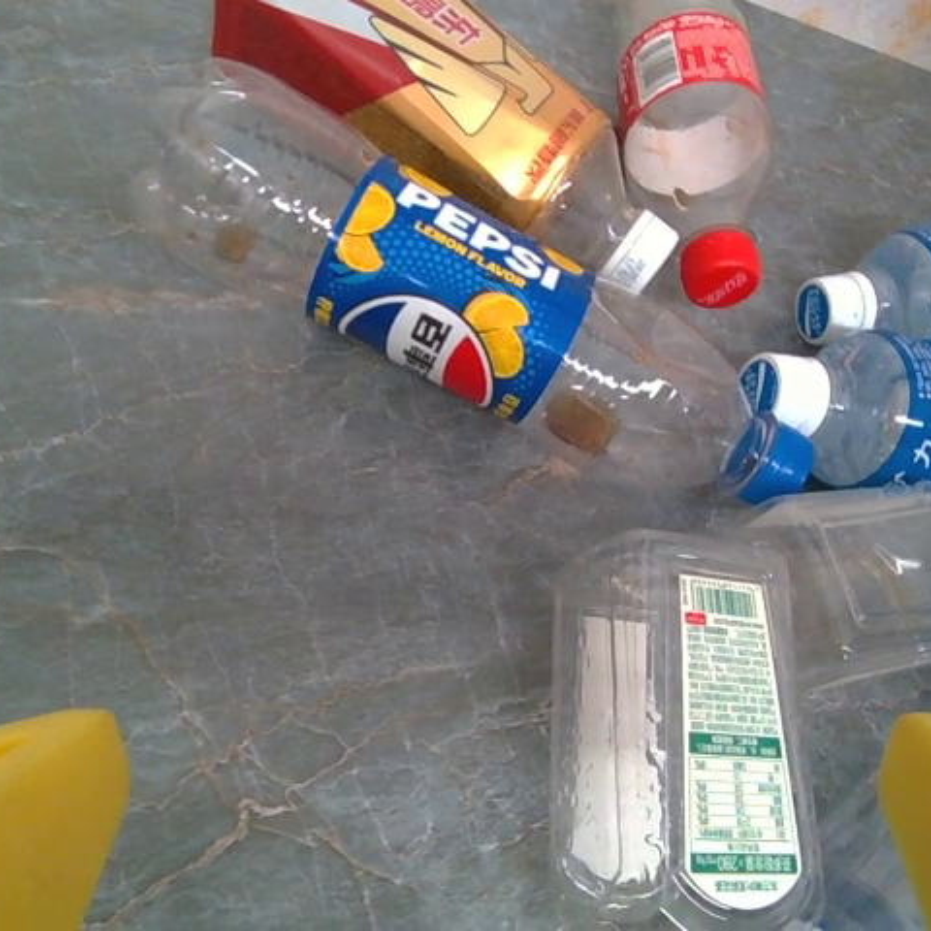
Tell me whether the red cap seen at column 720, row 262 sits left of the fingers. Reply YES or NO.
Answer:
NO
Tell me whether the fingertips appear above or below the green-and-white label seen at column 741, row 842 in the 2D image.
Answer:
above
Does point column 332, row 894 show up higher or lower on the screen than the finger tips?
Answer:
lower
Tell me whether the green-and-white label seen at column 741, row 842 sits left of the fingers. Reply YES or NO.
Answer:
NO
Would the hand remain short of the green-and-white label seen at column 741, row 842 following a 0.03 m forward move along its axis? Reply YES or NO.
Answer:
YES
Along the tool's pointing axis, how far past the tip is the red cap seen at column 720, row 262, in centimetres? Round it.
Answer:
23
